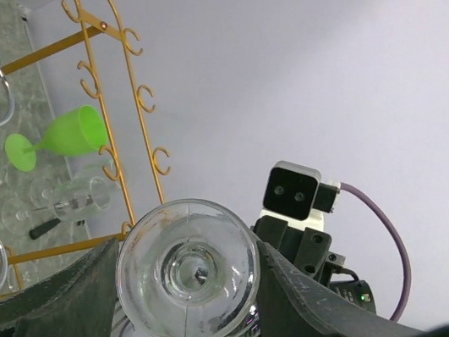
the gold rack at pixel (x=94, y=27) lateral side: left
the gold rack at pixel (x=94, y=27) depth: 38.7 centimeters
